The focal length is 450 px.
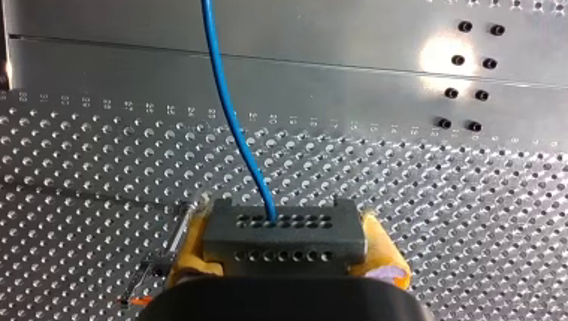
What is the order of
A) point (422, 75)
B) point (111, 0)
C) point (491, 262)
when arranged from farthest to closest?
point (491, 262), point (422, 75), point (111, 0)

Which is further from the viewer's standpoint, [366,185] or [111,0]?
[366,185]

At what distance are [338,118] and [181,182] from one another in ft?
0.564

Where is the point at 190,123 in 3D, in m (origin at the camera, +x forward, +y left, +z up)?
(0.439, 0.091, 0.037)

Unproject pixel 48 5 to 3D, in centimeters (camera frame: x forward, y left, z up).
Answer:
(40.5, 21.1, 13.9)

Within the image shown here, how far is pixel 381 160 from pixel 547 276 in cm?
23.4

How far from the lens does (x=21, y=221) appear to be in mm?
466

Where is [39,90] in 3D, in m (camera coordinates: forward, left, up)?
(0.426, 0.232, 0.067)

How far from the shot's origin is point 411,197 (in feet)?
1.534

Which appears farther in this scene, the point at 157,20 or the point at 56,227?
the point at 56,227

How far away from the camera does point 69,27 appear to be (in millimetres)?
410

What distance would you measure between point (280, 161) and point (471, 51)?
20.8cm

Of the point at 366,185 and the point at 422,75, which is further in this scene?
the point at 366,185

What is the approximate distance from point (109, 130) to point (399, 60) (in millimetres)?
287

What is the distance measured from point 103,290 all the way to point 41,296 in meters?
0.070

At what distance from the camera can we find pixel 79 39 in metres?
0.414

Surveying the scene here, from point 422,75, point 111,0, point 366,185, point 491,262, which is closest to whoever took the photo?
point 111,0

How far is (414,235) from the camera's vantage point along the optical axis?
1.576 feet

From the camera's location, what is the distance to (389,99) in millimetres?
436

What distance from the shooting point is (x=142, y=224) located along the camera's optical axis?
0.469 metres

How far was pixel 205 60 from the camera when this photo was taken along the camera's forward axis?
0.422 meters

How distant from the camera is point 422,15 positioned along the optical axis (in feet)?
1.360

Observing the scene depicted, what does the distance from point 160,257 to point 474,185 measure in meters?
0.317
